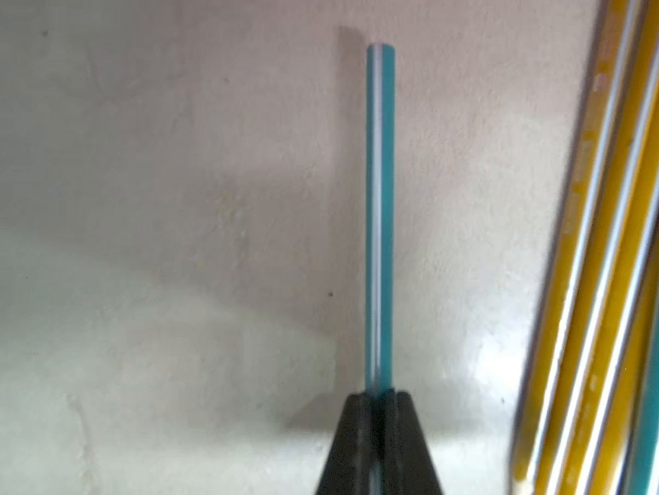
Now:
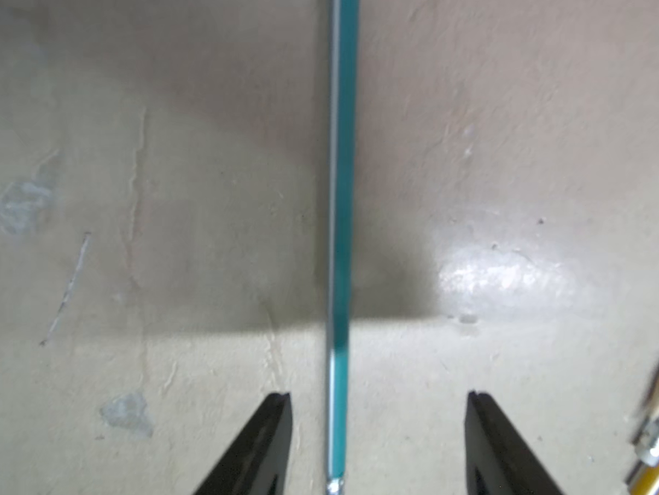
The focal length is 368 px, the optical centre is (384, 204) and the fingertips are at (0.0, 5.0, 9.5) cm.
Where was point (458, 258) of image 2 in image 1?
[255, 338]
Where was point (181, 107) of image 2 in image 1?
out of view
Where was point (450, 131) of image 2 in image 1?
[223, 216]
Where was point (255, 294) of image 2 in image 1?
[64, 394]
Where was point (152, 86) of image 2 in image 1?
out of view
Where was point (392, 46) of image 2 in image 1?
[159, 151]
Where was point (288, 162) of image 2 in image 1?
[84, 263]
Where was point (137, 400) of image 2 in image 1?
out of view
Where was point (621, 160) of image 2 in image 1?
[394, 223]
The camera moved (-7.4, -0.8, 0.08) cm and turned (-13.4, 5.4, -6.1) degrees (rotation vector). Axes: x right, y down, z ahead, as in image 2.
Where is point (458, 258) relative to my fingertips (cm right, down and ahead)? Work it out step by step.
Match in image 1: (255, 338)
Lens distortion: small
Corrected for the turn = (255, 338) rotated by (13.4, -5.4, 6.1) degrees = (213, 234)
Disparity in x = 213 − 458 = -245 px
Pixels from centre = 213 − 384 = -171 px
Depth = (focal length × move right − pixels from centre × move ahead) ÷ disparity = (368 × (-7.4) − (-171) × 0.08) ÷ (-245) = (-2723.2 − (-13.68)) ÷ (-245) = -2709.52 ÷ (-245) = 11.1 cm
Right of the camera = (x − centre x) × depth ÷ focal length = (458 − 384) × 11.1 ÷ 368 = 2.2 cm
Down from the camera = (y − centre y) × depth ÷ focal length = (258 − 204) × 11.1 ÷ 368 = 1.6 cm
From the fingertips = (right, down, depth) − fingertips = (2.2, 1.6, 11.1) − (0.0, 5.0, 9.5) = (2.2, -3.4, 1.6) cm
Between the fingers? no
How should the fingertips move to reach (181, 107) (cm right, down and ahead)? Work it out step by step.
Match in image 1: out of view, so can't triangulate
Depth by eye ≈ 9.5 cm
Right of the camera ≈ -5.2 cm
Down from the camera ≈ -2.3 cm
From the fingertips = (right, down, depth) − fingertips = (-5.2, -2.3, 9.5) − (0.0, 5.0, 9.5) = (-5.2, -7.3, 0.0) cm
Between the fingers? no
